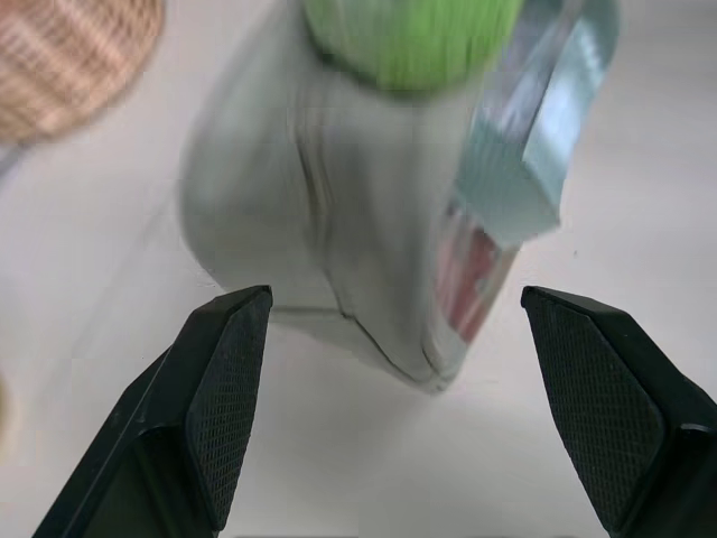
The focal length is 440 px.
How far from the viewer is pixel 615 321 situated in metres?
0.075

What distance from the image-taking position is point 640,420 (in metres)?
0.063

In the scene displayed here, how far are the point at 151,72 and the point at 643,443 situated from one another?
1.335 feet

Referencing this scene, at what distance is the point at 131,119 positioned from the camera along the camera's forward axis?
1.125 feet

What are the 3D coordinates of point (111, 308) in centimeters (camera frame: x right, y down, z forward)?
(-15.9, 2.4, 28.3)

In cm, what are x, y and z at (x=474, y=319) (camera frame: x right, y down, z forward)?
(5.4, 2.3, 20.7)

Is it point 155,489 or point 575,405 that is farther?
point 575,405

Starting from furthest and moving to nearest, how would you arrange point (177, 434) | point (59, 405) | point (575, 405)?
point (59, 405), point (575, 405), point (177, 434)

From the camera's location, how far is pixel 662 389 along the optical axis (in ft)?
0.203

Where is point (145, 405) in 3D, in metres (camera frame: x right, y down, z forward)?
(-0.030, 0.019, 0.061)

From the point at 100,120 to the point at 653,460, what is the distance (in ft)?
1.339

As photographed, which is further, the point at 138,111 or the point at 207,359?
the point at 138,111

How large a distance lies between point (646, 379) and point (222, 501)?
0.067 metres

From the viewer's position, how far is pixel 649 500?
0.063m

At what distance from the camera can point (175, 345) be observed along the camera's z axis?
0.232ft

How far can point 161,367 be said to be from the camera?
0.067m

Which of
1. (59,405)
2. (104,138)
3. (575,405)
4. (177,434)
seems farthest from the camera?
(104,138)

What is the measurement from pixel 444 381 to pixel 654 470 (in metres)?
0.140

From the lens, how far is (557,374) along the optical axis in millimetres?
89

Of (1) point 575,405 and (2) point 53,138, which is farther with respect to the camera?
(2) point 53,138

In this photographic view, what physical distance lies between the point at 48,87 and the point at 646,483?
1.325 feet

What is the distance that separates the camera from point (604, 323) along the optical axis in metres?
0.075

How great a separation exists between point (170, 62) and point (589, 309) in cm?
38.2
